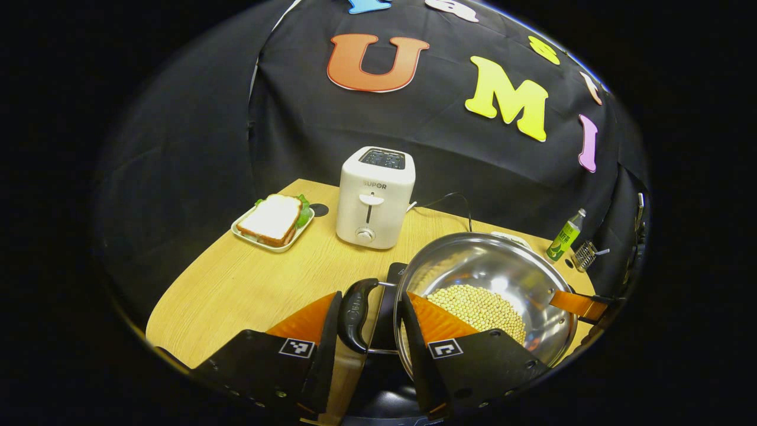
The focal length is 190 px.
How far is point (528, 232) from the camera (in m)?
0.606
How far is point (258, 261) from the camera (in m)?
0.246
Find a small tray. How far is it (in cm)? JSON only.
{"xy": [248, 238], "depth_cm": 26.4}
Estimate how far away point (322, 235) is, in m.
0.336
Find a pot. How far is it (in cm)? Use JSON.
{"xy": [476, 259], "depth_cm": 21.6}
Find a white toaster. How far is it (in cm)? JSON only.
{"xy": [377, 182], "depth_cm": 26.1}
